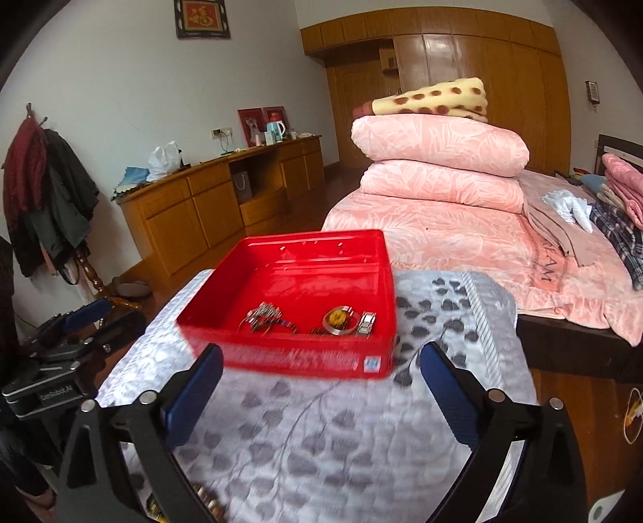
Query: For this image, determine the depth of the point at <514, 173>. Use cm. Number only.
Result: 59.9
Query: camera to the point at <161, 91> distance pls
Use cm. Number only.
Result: 130.0
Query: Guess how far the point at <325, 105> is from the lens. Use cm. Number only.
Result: 333.6
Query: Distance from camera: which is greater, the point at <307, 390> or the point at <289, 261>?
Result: point at <289, 261>
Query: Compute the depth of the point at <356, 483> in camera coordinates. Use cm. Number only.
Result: 15.0
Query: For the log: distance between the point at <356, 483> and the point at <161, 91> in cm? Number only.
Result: 246.1
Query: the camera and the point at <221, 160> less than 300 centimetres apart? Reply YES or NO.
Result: YES.
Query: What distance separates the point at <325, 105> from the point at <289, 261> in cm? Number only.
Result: 397.2
